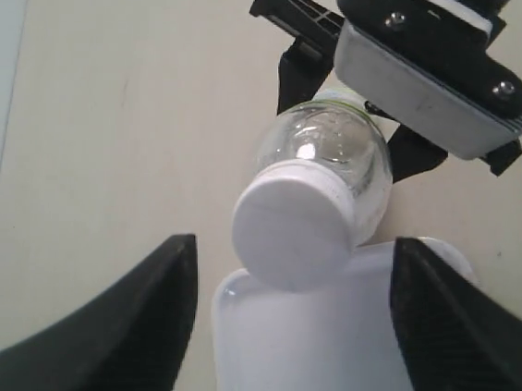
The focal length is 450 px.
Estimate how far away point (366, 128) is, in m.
0.203
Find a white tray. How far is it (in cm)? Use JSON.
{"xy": [327, 339], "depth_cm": 32.9}
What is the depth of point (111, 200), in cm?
41.0
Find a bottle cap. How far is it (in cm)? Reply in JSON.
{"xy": [294, 214], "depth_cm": 14.3}
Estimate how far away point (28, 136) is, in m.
0.457
